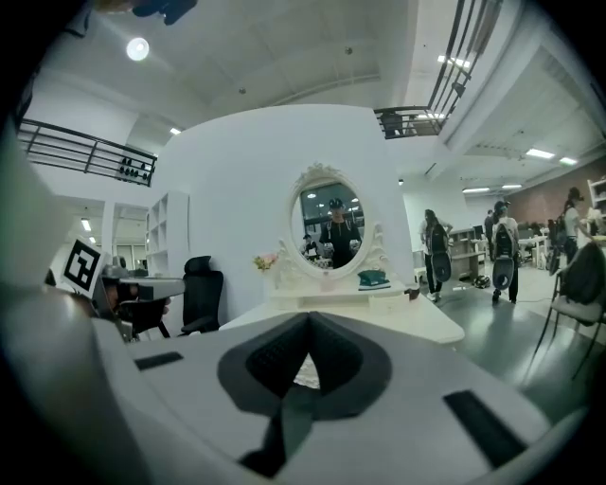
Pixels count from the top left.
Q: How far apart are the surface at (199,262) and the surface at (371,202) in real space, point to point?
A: 143.6 centimetres
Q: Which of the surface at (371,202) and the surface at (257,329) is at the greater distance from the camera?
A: The surface at (371,202)
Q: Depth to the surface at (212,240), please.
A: 118.5 centimetres
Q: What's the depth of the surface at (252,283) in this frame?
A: 102.1 centimetres
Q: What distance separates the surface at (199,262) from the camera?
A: 109.8 centimetres
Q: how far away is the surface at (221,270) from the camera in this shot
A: 113.3 centimetres
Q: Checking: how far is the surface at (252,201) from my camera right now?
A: 102.8 centimetres
